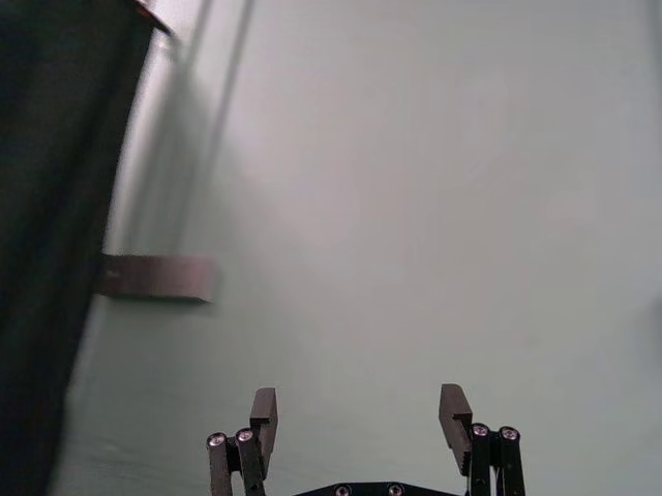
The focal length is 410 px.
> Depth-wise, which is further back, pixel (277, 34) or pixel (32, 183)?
Pixel (277, 34), it's more distant.
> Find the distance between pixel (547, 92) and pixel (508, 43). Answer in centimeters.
About 13.7 cm, straight-line.
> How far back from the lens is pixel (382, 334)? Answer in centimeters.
About 69.7 cm from the camera.
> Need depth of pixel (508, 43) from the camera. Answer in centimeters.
About 80.9 cm from the camera.
